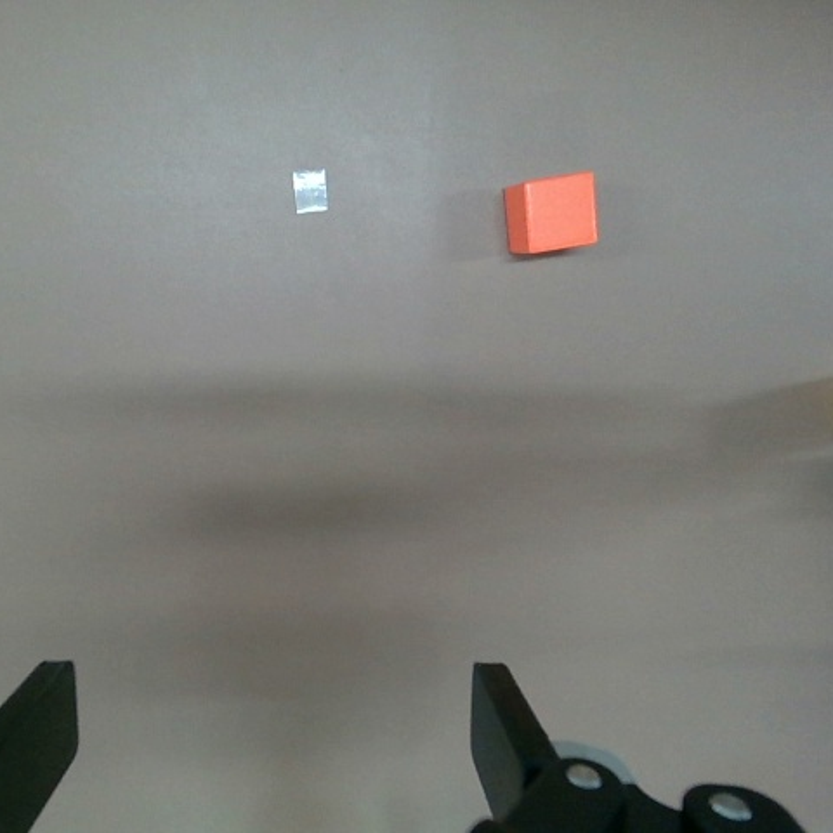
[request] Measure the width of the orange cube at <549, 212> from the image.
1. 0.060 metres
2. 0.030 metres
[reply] 1
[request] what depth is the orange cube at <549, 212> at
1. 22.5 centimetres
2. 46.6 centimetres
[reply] 2
